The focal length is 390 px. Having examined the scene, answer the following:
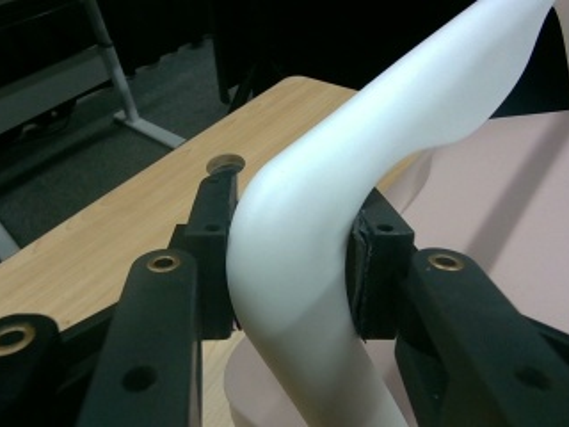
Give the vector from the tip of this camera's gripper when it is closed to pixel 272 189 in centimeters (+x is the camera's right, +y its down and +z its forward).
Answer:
(0.0, -0.1, -2.6)

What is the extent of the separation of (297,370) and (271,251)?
31 millimetres

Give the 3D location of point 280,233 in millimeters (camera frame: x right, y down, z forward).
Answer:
(-1, 4, 81)

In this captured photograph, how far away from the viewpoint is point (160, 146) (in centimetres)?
170.5

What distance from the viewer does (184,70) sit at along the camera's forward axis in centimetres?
224.9

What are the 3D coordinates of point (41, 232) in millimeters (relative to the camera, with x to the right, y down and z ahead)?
(-902, 70, 1367)

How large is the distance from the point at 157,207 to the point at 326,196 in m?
0.39

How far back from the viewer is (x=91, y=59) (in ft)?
5.08

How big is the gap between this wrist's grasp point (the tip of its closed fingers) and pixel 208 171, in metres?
0.39

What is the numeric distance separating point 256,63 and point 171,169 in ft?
3.71

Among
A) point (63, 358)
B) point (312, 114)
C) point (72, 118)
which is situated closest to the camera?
point (63, 358)

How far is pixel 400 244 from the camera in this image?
0.08 meters

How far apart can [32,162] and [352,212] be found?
1993 millimetres

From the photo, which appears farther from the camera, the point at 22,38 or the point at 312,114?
the point at 22,38

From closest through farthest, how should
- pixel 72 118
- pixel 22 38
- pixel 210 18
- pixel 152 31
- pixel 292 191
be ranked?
pixel 292 191, pixel 210 18, pixel 22 38, pixel 72 118, pixel 152 31

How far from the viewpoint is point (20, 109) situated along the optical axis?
4.653ft

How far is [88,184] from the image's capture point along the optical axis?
5.097 ft

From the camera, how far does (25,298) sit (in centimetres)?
35.7

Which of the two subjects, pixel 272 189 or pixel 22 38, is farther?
pixel 22 38

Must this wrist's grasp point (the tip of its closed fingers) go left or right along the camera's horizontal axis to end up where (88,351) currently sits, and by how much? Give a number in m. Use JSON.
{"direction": "left", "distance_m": 0.033}

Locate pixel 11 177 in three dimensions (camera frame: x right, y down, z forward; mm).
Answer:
(-1214, -162, 1624)

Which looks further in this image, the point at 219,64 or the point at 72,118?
the point at 72,118

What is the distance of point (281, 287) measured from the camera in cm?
8.3

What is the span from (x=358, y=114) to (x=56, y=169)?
186.4cm

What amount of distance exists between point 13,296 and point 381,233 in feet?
1.33

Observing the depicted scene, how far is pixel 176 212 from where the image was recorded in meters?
0.43

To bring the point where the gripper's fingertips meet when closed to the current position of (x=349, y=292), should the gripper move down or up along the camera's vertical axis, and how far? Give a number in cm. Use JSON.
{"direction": "down", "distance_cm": 2.3}
